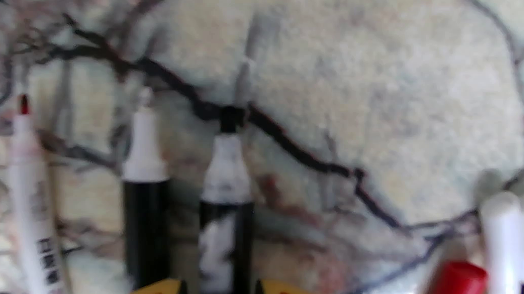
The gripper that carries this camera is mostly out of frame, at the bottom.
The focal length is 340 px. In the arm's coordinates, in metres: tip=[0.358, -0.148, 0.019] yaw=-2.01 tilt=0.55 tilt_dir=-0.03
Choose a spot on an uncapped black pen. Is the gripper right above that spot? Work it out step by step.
Uncapped black pen: pixel (226, 200)
Going straight down, the gripper lands at: (205, 280)
Offset right in the picture ≈ 0.007 m
Offset up in the picture ≈ 0.025 m
Picture right, in the arm's axes = (cos(yaw), sin(yaw)) = (cos(-2.01), sin(-2.01)) = (-0.425, -0.905)
Picture up, in the arm's axes = (-sin(yaw), cos(yaw)) = (0.905, -0.425)
Move = offset right × picture right + offset up × picture up = 0.007 × (-0.425, -0.905) + 0.025 × (0.905, -0.425) = (0.020, -0.017) m
Target = tip + move = (0.358, -0.148) + (0.020, -0.017) = (0.378, -0.165) m
Distance to move = √(0.020² + (-0.017)²) = 0.026 m
Lined up (within 0.02 m)? 0.026 ≥ 0.02, so no
